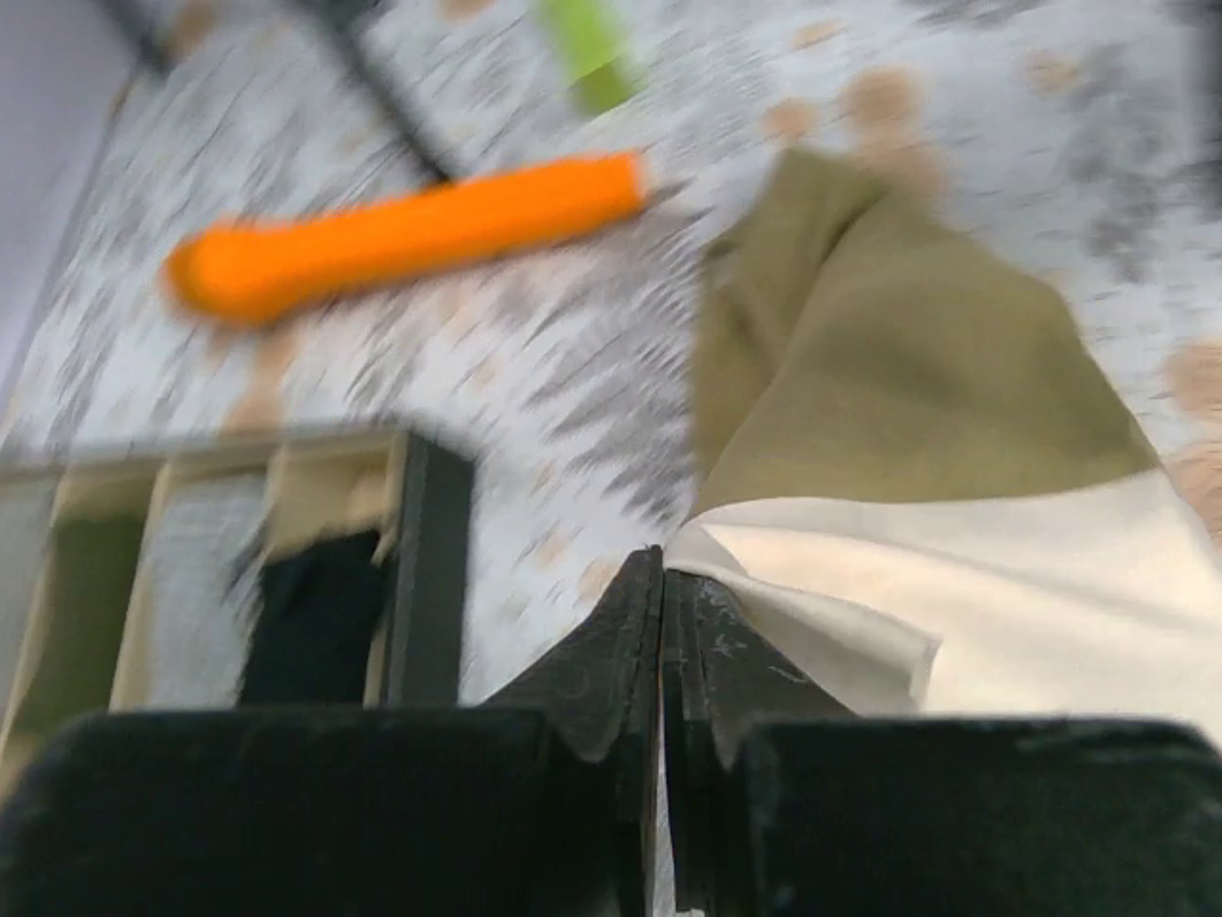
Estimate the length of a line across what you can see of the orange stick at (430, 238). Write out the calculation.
True size ~ 22.3 cm
Edges: (170, 287), (643, 199)
Apparent size = sqrt((643 - 170)**2 + (287 - 199)**2) = 481 px
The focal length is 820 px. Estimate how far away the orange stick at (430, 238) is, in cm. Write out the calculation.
Depth = focal length * true size / apparent size = 820 * 22.3 / 481 = 38.0 cm
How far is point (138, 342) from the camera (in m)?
0.439
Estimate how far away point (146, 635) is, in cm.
31.4
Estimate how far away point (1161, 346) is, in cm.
28.5
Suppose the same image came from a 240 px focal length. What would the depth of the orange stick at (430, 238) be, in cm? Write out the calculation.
Depth = focal length * true size / apparent size = 240 * 22.3 / 481 = 11.1 cm
